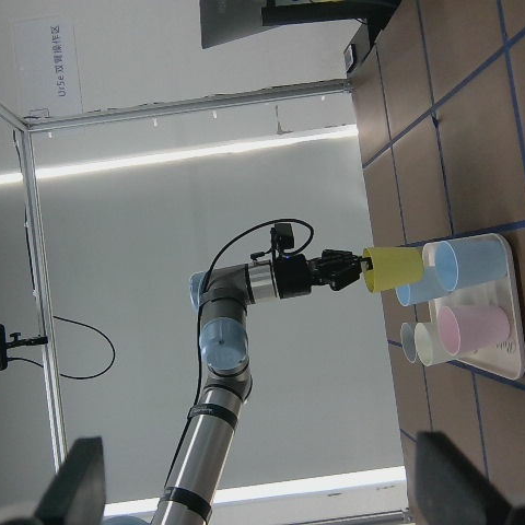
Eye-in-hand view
narrower than 6 inches, the cup at (468, 328)?

Yes

What is the distance between the camera and the cup at (468, 328)? Roughly is fine. Don't use digits.

Thirty inches

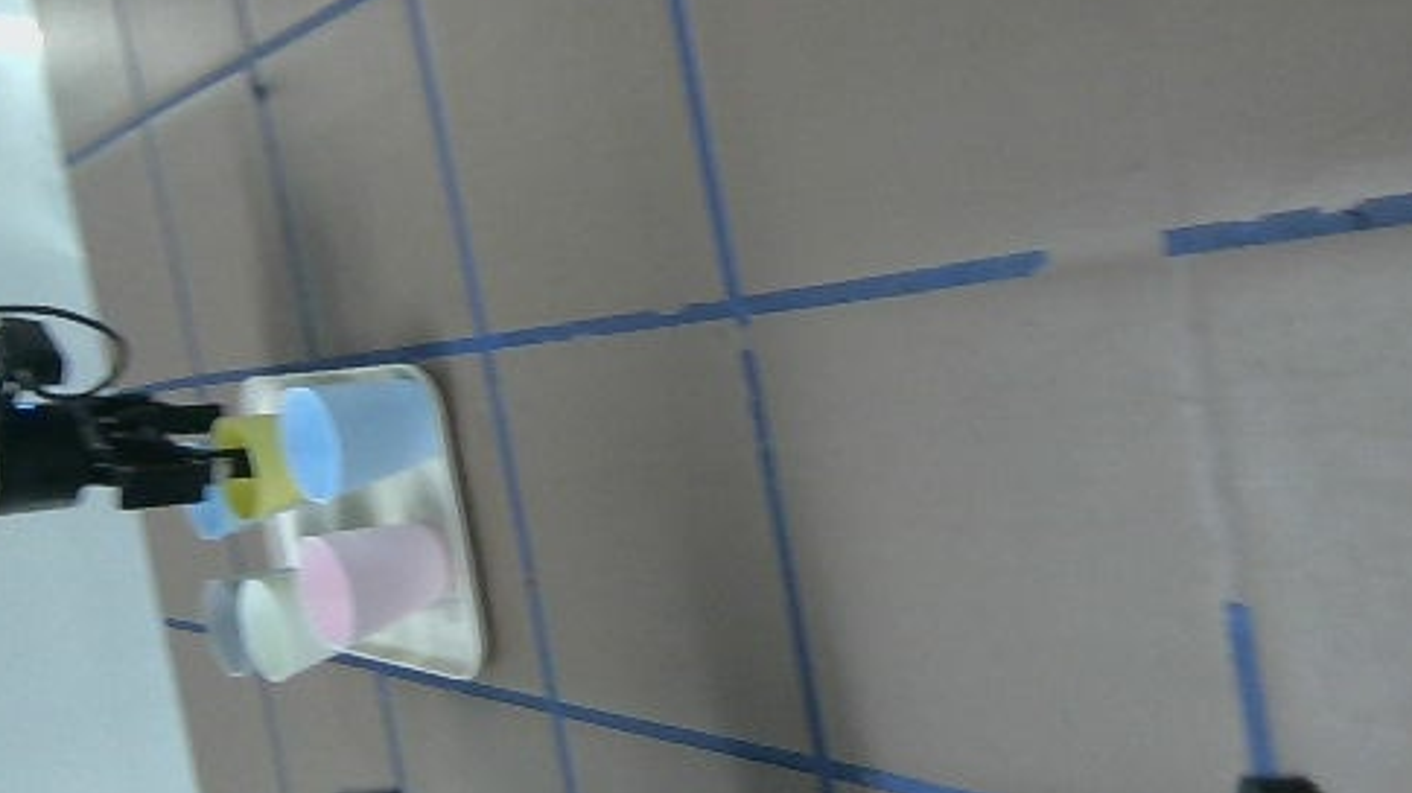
What is the distance between the camera and the cup at (377, 575)? Roughly is fine. Don't use digits.

Thirty-five inches

